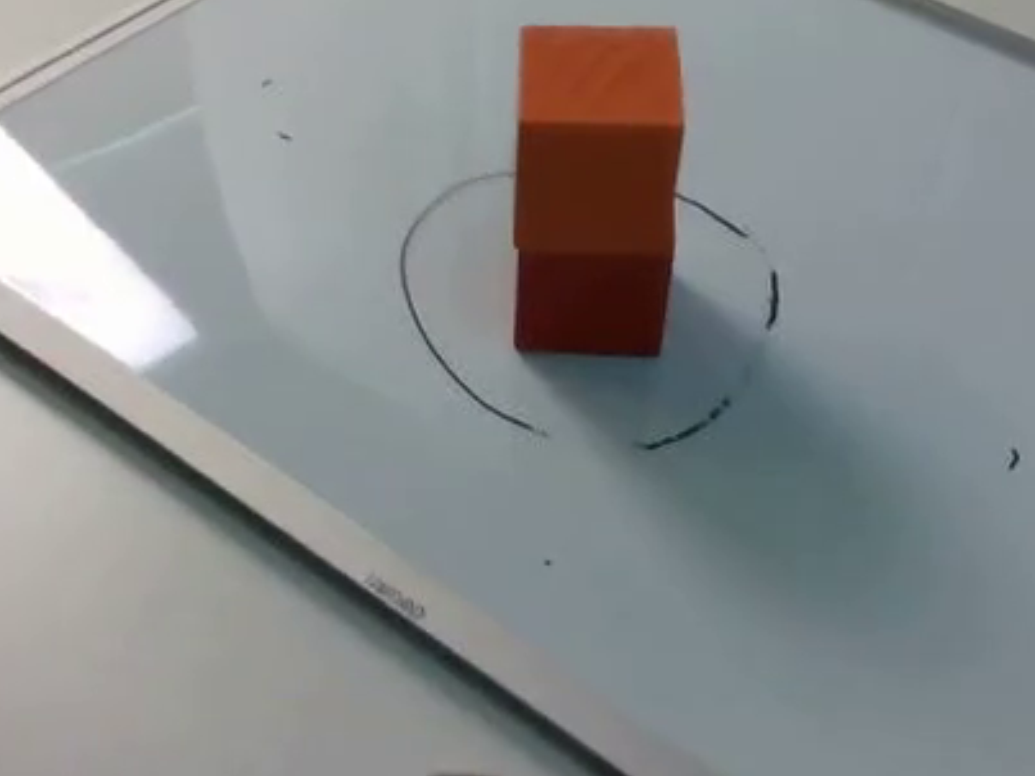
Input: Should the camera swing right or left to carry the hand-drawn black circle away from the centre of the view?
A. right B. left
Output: B. left
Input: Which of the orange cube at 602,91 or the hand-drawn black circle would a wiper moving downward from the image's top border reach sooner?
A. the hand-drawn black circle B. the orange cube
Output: B. the orange cube
